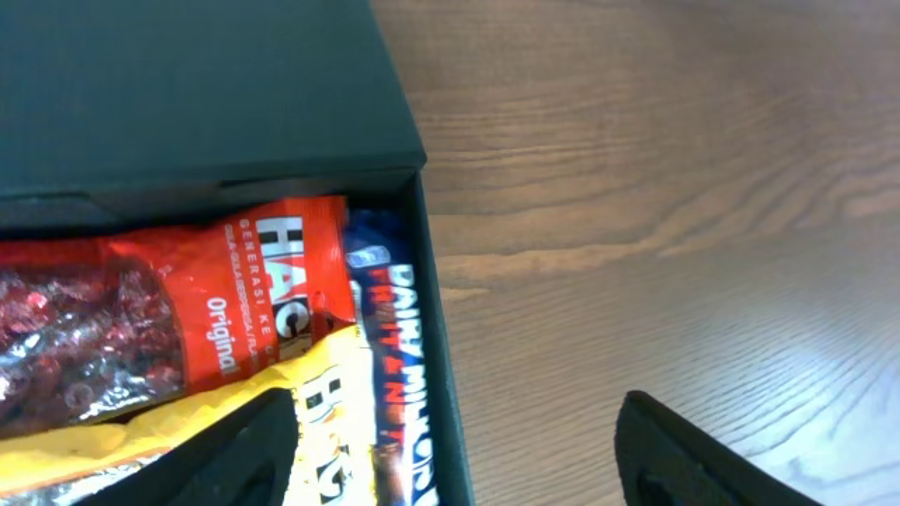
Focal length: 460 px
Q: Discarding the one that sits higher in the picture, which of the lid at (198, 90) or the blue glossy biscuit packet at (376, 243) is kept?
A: the blue glossy biscuit packet
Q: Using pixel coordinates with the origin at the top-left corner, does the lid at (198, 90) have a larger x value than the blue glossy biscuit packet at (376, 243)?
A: no
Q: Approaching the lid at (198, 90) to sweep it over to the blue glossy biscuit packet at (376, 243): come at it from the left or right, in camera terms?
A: left
